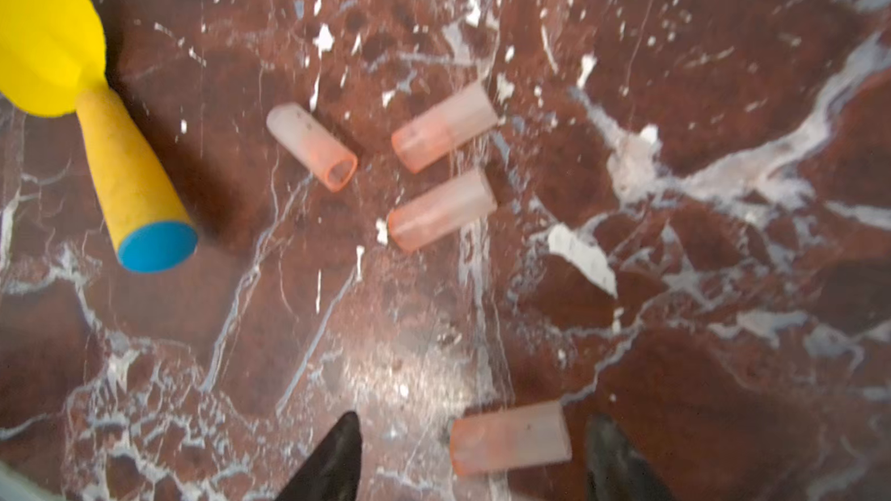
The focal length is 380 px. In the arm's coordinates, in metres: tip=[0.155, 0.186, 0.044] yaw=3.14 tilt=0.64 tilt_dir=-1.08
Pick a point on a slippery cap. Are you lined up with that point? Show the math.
Slippery cap: at (509, 437)
Spot straight below the gripper: (501, 381)
Error right in the picture ≈ 0.005 m
Error up in the picture ≈ -0.012 m
Picture right, in the arm's axes = (cos(yaw), sin(yaw)) = (cos(3.14), sin(3.14)) = (-1.000, 0.002)
Picture up, in the arm's axes = (-sin(yaw), cos(yaw)) = (-0.002, -1.000)
Move = error right * picture right + error up * picture up = 0.005 * (-1.000, 0.002) + (-0.012) * (-0.002, -1.000) = (-0.005, 0.012) m
New position = tip + move = (0.155, 0.186) + (-0.005, 0.012) = (0.150, 0.198) m
Length of the move = sqrt((-0.005)^2 + 0.012^2) = 0.013 m
Lined up (within 0.02 m)? 0.013 < 0.02, so yes
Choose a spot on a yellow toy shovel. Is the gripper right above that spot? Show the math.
Yellow toy shovel: at (56, 46)
Spot straight below the gripper: (501, 381)
Error right in the picture ≈ -0.235 m
Error up in the picture ≈ 0.143 m
Picture right, in the arm's axes = (cos(yaw), sin(yaw)) = (cos(3.14), sin(3.14)) = (-1.000, 0.002)
Picture up, in the arm's axes = (-sin(yaw), cos(yaw)) = (-0.002, -1.000)
Move = error right * picture right + error up * picture up = -0.235 * (-1.000, 0.002) + 0.143 * (-0.002, -1.000) = (0.235, -0.143) m
New position = tip + move = (0.155, 0.186) + (0.235, -0.143) = (0.390, 0.043) m
Length of the move = sqrt(0.235^2 + (-0.143)^2) = 0.275 m
Lined up (within 0.02 m)? 0.275 >= 0.02, so no
